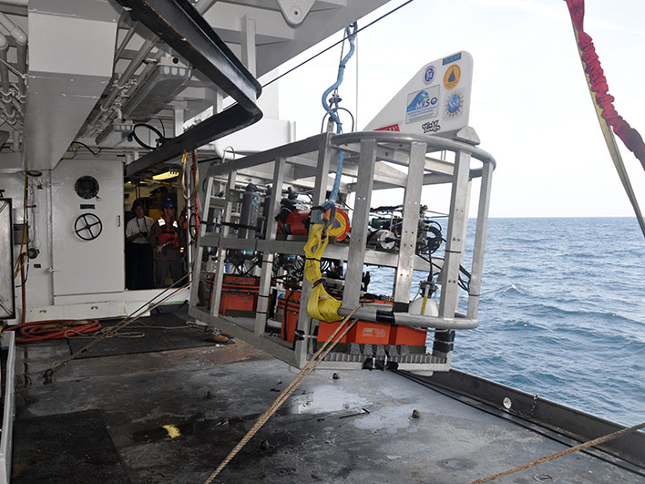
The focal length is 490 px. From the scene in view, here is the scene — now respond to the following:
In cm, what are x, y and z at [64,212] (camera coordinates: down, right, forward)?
(-53, -467, 877)

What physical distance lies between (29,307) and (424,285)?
7490 mm

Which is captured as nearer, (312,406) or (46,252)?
(312,406)

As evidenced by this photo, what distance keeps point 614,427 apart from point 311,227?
10.2ft

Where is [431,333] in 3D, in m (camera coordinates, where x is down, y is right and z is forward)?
(0.77, 0.92, 4.20)

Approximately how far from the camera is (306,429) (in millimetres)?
4545

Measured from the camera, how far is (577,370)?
751 inches

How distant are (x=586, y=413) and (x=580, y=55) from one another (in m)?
4.24

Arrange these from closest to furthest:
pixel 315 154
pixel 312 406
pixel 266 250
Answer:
pixel 266 250 → pixel 312 406 → pixel 315 154

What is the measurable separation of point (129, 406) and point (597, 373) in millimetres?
19050

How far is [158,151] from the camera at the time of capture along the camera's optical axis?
5340 millimetres

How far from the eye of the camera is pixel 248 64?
3.74m

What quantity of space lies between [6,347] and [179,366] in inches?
76.3

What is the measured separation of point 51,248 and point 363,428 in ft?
22.4

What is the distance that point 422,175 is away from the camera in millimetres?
3497

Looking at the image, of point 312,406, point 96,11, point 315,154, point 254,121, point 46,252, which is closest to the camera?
point 96,11

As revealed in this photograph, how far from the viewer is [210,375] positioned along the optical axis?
19.6 feet

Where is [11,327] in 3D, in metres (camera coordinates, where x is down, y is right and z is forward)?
(1.38, -5.02, 7.82)

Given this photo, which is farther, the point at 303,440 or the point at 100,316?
the point at 100,316

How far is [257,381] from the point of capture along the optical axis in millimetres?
5847

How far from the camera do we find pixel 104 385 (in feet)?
18.0

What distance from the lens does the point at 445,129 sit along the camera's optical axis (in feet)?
12.4

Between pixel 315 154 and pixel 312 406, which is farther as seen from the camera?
pixel 315 154
